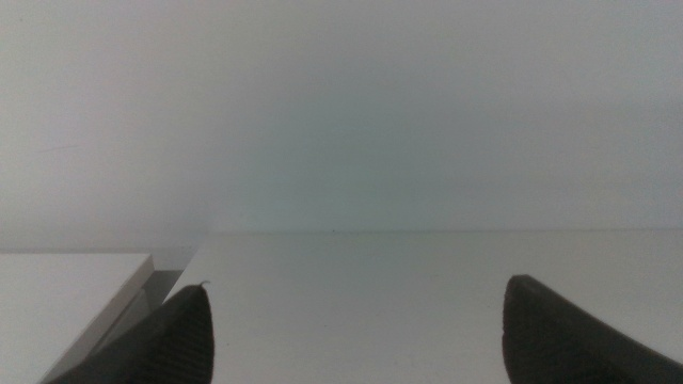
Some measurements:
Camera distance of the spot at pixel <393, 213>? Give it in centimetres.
65.4 centimeters
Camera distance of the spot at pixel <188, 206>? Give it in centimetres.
66.4 centimeters
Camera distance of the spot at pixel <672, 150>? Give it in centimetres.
60.9 centimeters
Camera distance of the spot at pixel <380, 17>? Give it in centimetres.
56.6 centimeters
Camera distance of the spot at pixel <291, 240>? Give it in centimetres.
65.2 centimeters
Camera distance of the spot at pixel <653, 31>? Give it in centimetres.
55.9 centimeters
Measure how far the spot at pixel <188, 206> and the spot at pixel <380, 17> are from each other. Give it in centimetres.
35.3 centimeters
